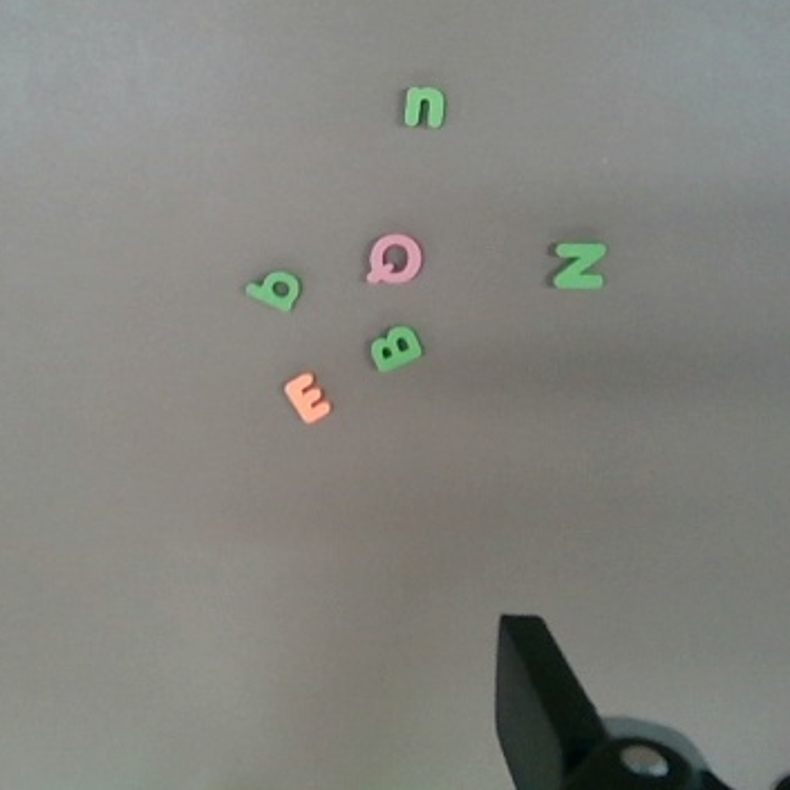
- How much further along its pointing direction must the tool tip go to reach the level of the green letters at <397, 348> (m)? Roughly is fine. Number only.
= 0.42
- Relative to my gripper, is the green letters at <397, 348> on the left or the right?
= right
